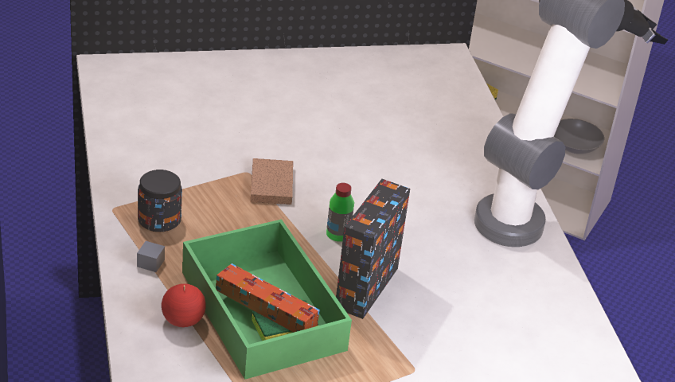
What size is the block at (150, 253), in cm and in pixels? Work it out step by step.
True span ≈ 5.1 cm
Endpoints: (146, 269), (154, 243)
Span in pixels = sqrt((154 - 146)^2 + (269 - 243)^2) = 27 px
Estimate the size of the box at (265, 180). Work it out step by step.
True span ≈ 8.4 cm
Endpoints: (251, 180), (292, 182)
Span in pixels = sqrt((292 - 251)^2 + (182 - 180)^2) = 41 px
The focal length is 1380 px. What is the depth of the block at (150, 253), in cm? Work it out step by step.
Distance from the camera = focal length * true span / span in pixels = 1380 * 5.1 / 27 = 260.7 cm
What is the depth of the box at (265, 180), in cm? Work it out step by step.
Distance from the camera = focal length * true span / span in pixels = 1380 * 8.4 / 41 = 282.7 cm
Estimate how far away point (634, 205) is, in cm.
415.7
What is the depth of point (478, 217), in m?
2.76
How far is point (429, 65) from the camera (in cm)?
326.4
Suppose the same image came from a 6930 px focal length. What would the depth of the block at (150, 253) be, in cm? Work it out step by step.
Distance from the camera = focal length * true span / span in pixels = 6930 * 5.1 / 27 = 1309.0 cm
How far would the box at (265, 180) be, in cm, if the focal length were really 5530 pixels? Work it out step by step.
Distance from the camera = focal length * true span / span in pixels = 5530 * 8.4 / 41 = 1133.0 cm
